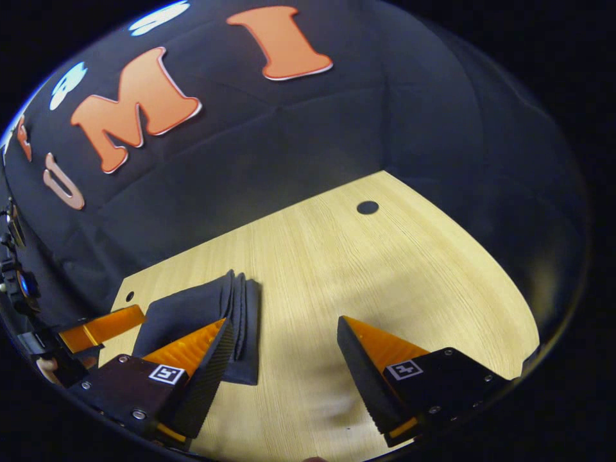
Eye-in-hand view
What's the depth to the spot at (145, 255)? around 23.2 in
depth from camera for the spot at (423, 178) around 21.7 in
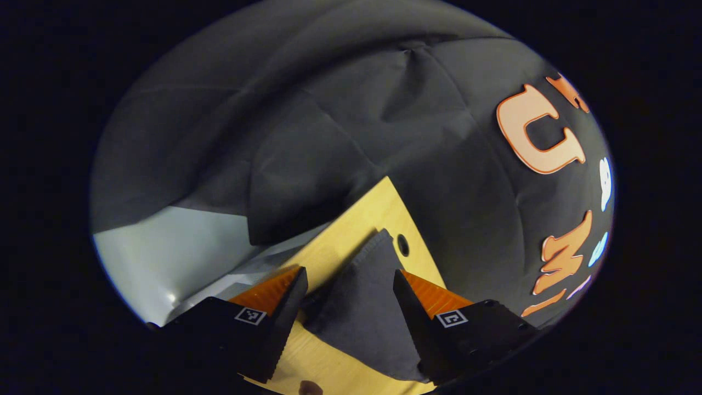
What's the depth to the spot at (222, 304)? around 2.6 in
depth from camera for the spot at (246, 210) around 26.5 in
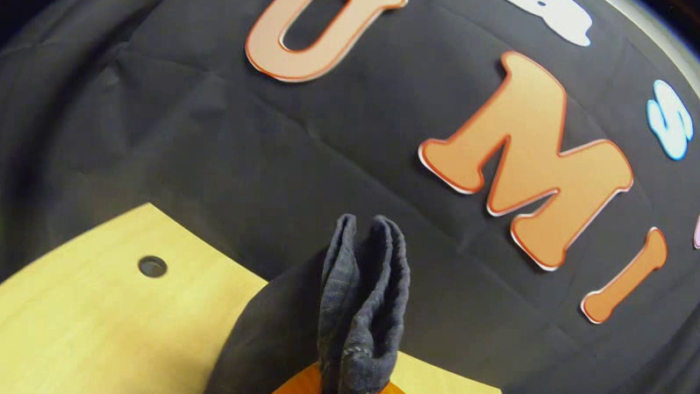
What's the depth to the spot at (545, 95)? around 13.9 in
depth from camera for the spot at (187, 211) around 24.3 in
